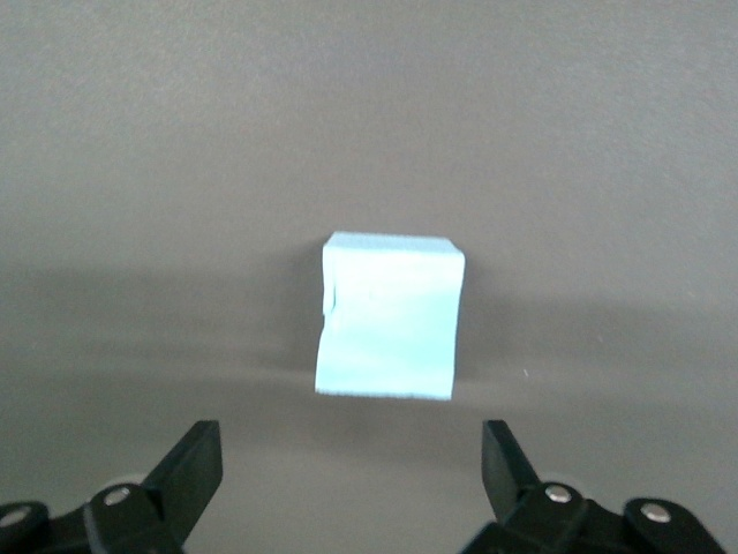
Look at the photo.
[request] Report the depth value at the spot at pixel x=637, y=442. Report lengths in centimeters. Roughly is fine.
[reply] roughly 26 cm
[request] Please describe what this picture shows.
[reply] The picture shows a small, pale blue, roughly rectangular object with serrated edges lying on a plain grey surface, with two black gripper fingers visible at the bottom.
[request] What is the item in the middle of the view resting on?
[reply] The item is resting on a plain grey surface.
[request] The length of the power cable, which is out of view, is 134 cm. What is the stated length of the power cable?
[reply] 134 cm
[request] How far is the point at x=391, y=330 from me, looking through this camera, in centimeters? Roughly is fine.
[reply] roughly 19 cm
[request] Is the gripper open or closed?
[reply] The gripper is open.
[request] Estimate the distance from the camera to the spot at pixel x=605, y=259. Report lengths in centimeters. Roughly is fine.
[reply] roughly 24 cm
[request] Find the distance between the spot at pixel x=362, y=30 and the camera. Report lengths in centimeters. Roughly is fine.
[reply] roughly 21 cm
